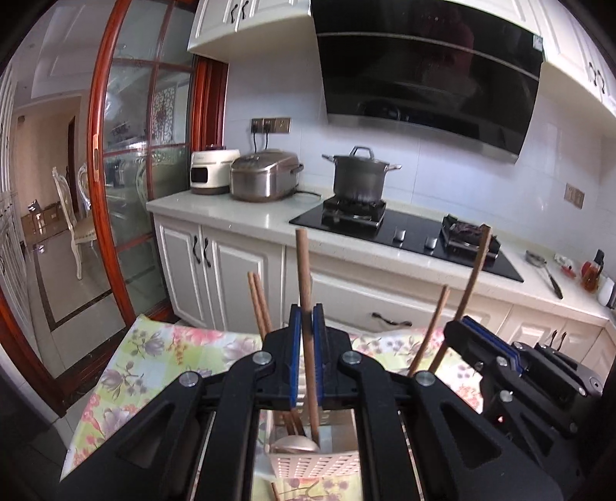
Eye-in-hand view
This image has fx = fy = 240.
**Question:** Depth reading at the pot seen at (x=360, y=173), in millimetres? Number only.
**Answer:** 767

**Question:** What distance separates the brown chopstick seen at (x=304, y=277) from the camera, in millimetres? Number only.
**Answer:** 130

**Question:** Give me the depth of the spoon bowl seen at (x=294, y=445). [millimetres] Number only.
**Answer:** 138

